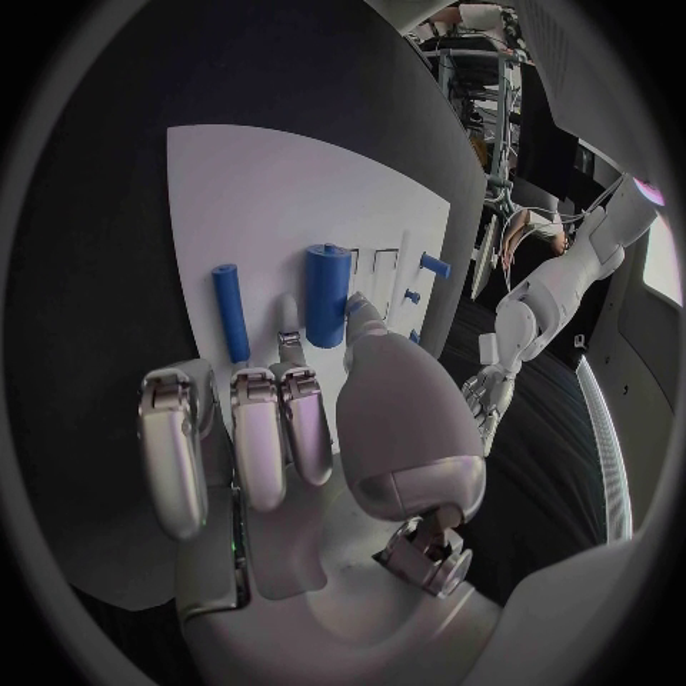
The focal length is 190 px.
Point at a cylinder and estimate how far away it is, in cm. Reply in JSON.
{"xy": [327, 267], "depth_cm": 11.9}
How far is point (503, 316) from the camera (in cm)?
26.8
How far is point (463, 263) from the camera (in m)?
0.53
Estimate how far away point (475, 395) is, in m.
0.32
